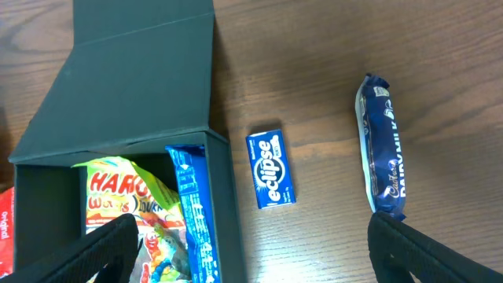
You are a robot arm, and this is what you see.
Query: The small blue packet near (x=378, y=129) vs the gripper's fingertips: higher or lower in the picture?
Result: Higher.
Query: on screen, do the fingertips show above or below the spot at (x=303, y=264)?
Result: Above.
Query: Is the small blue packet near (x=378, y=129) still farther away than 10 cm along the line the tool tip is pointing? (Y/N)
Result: Y.
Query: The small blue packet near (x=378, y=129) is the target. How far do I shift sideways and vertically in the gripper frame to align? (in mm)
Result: 125 mm to the right, then 22 mm down.
